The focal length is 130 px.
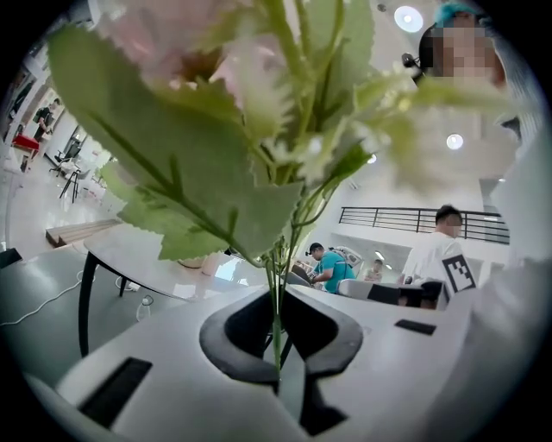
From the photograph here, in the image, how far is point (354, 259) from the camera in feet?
5.364

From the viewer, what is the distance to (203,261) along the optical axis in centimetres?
56.4

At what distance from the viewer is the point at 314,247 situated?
1.850m
